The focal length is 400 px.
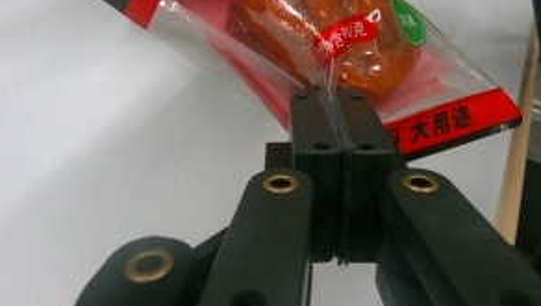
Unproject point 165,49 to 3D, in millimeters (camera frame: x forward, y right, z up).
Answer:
(333, -85, 85)

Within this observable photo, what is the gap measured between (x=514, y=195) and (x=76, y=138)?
0.277m

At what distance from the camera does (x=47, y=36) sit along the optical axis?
1.150 ft

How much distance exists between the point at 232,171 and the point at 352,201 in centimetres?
16.9

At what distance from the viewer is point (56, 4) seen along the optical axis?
384mm

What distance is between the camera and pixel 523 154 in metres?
0.257

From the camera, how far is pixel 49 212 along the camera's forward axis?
233 mm

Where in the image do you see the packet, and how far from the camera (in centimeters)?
(325, 21), 11.8 centimeters

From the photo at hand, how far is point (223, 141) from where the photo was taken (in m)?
0.264

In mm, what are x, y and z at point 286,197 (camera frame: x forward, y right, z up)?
(74, 3, -8)

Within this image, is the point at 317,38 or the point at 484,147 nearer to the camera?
the point at 317,38

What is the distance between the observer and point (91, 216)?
230mm

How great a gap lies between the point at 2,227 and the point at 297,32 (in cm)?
20.2

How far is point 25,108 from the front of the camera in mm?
291

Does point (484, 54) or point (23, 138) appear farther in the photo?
point (484, 54)

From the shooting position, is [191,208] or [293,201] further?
[191,208]

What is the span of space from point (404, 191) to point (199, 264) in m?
0.038

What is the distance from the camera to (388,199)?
75mm
